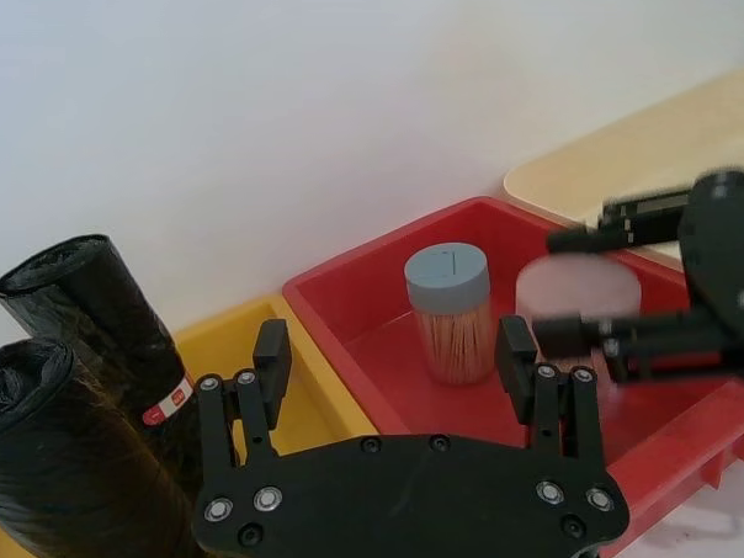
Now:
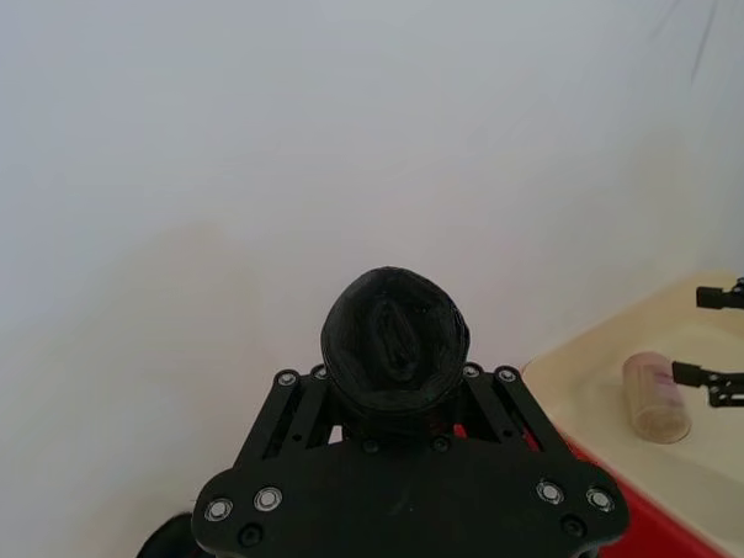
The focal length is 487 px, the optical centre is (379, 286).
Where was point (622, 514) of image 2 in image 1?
on the gripper
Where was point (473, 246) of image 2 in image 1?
[406, 11]
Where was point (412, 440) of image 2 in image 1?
on the gripper
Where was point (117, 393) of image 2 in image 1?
[17, 141]
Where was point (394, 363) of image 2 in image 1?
moved
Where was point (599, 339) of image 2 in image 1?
[599, 149]
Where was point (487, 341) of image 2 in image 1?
[446, 133]
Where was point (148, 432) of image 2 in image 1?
[60, 188]
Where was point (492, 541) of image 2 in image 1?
on the gripper
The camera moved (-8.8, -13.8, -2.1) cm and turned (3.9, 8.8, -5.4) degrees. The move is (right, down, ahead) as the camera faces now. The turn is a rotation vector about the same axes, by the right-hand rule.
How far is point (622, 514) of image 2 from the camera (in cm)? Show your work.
In image 1: it moves with the camera, so can't triangulate
Depth by eye ≈ 10.4 cm
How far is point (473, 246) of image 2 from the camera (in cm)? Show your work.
In image 1: (406, 11)
Lens distortion: small
Corrected for the turn = (406, 11) rotated by (-3.9, -8.8, 5.4) degrees = (355, 53)
Shift in y = 53 − 246 = -193 px
Pixels from centre = 53 − 286 = -233 px
Depth = (focal length × move down − pixels from centre × move ahead) / shift = (487 × (-13.8) − (-233) × (-2.1)) / (-193) = (-6720.6 − 489.3) / (-193) = -7209.9 / (-193) = 37.4 cm
